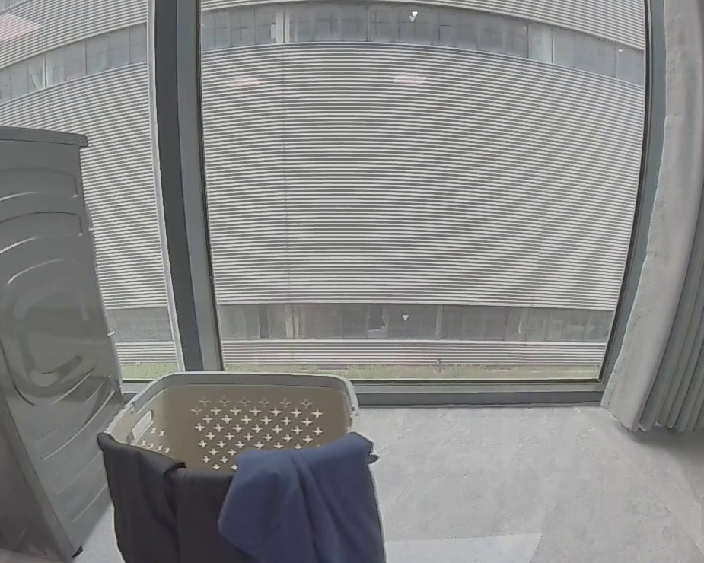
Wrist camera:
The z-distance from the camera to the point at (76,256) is 73.6 centimetres.
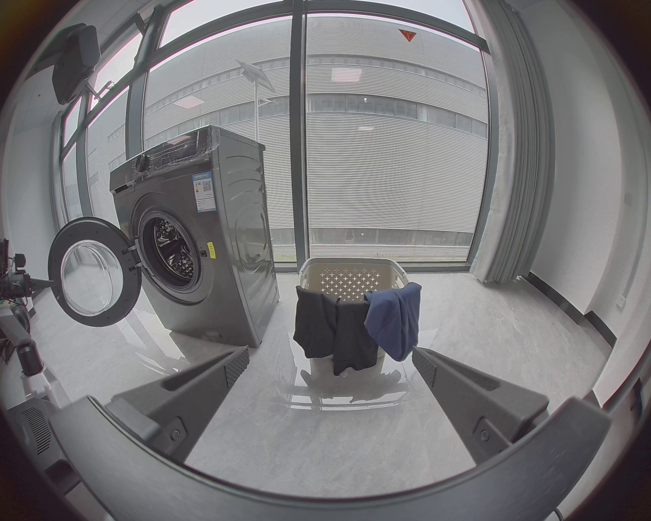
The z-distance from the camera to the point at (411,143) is 99.6 centimetres.
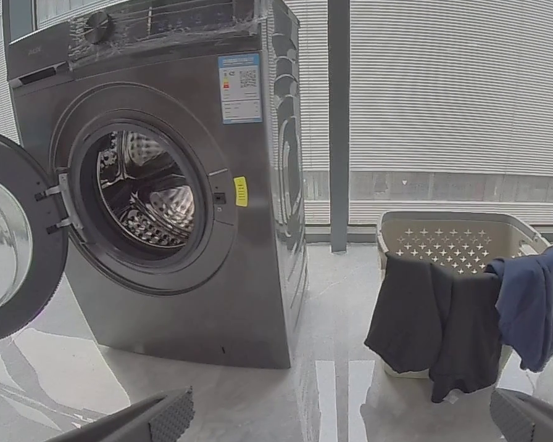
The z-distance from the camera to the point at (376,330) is 62.5 centimetres.
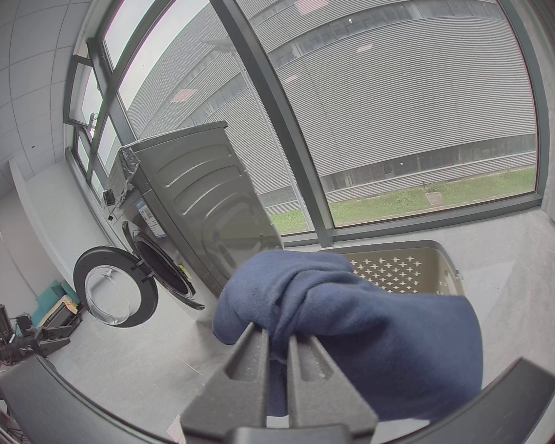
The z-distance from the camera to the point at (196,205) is 46.1 centimetres.
